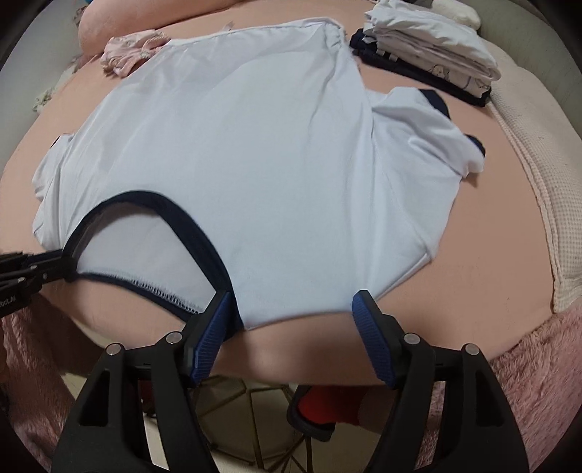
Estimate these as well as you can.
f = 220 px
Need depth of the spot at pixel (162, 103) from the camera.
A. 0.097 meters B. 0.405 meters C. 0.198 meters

C.

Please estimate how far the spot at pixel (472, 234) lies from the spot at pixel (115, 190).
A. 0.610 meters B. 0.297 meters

B.

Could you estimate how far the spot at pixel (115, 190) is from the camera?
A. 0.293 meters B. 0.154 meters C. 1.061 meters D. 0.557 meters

B.

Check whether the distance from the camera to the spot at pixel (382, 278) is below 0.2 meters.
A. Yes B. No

A.

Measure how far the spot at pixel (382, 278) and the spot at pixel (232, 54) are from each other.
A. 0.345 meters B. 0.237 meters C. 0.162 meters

A.

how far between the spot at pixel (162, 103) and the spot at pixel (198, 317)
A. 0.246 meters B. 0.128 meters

A.

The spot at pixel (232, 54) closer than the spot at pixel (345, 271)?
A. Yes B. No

B.

